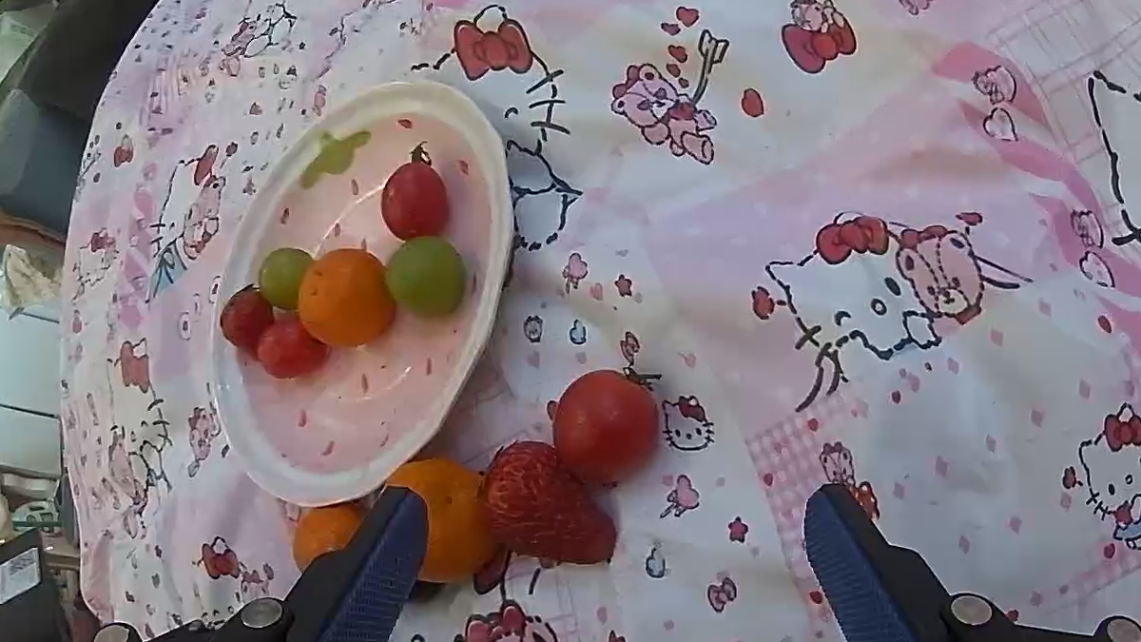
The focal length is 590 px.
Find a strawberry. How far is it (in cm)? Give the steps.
Position in the image: (541, 511)
Edges: (495, 456), (580, 563)
Apparent size = √((580 - 495)² + (563 - 456)²) = 137 px
Real size ≈ 4.2 cm
Depth = focal length · real size / apparent size = 590 · 4.2 / 137 = 18.1 cm
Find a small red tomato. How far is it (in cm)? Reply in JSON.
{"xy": [414, 202], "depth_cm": 22.9}
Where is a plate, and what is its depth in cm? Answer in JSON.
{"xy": [324, 437], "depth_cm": 24.1}
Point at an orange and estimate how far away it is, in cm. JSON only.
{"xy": [345, 304], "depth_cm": 22.1}
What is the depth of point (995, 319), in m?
0.13
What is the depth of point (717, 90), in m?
0.19
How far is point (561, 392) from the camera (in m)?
0.20
